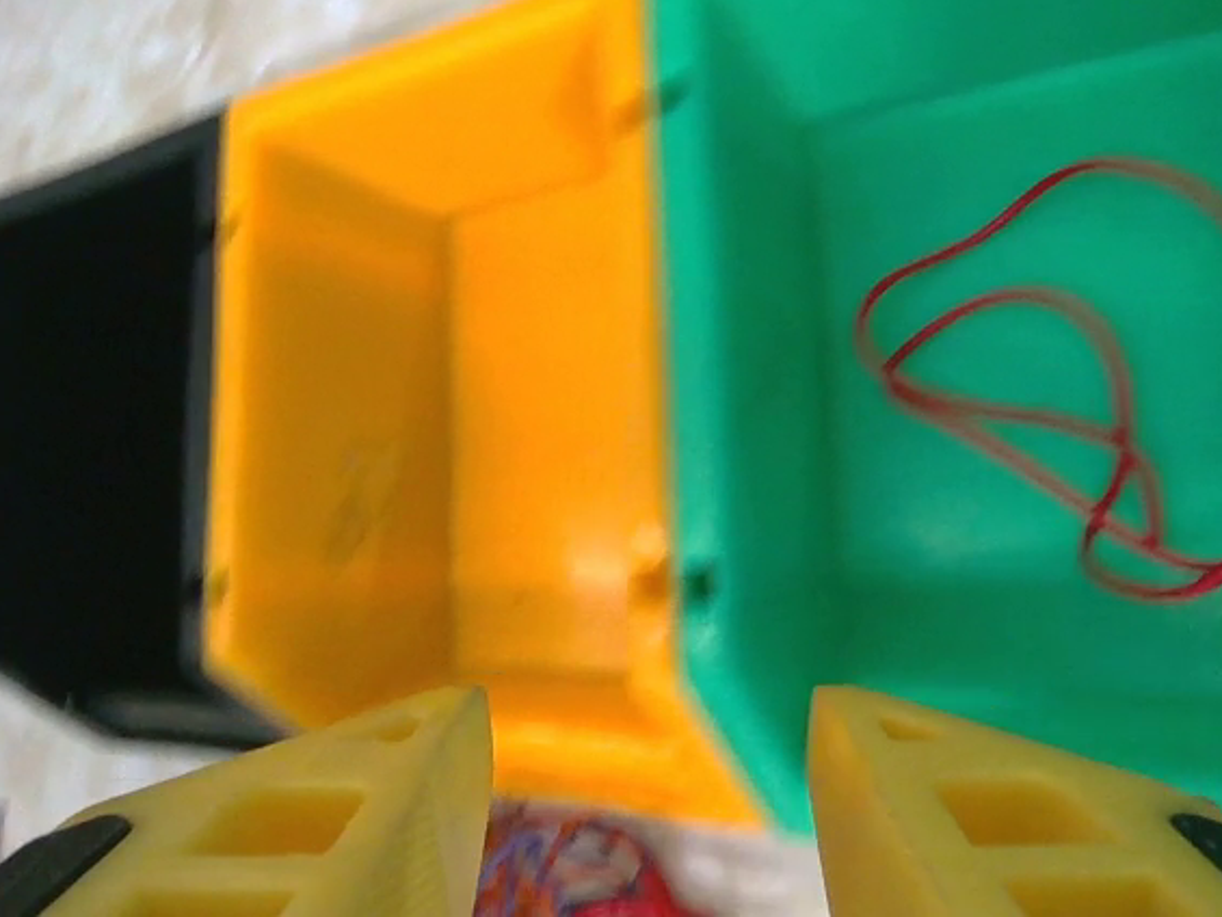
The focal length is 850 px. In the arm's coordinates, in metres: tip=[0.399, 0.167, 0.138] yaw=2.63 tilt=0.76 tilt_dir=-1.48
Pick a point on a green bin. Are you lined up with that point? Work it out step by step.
Green bin: at (820, 202)
Going straight down, the gripper lands at: (892, 625)
Offset right in the picture ≈ -0.013 m
Offset up in the picture ≈ 0.106 m
Picture right, in the arm's axes = (cos(yaw), sin(yaw)) = (cos(2.63), sin(2.63)) = (-0.872, 0.490)
Picture up, in the arm's axes = (-sin(yaw), cos(yaw)) = (-0.490, -0.872)
Move = offset right · picture right + offset up · picture up = -0.013 · (-0.872, 0.490) + 0.106 · (-0.490, -0.872) = (-0.041, -0.099) m
Goal = tip + move = (0.399, 0.167) + (-0.041, -0.099) = (0.358, 0.068) m
Distance to move = √((-0.041)² + (-0.099)²) = 0.107 m
Lined up (within 0.02 m)? 0.107 ≥ 0.02, so no
